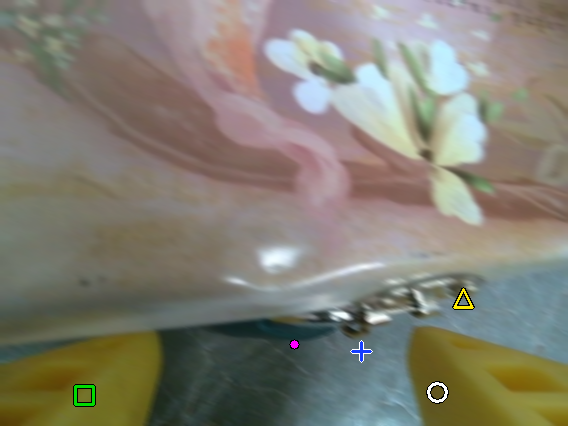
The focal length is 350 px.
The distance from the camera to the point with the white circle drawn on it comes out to 8 centimetres.
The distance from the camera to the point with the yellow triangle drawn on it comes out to 15 centimetres.
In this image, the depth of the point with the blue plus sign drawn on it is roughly 13 centimetres.
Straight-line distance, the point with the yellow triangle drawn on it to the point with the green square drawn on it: 15 centimetres.
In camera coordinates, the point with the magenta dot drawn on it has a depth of 12 centimetres.
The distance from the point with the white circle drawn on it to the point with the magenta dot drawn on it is 5 centimetres.
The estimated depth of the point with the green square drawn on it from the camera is 6 centimetres.
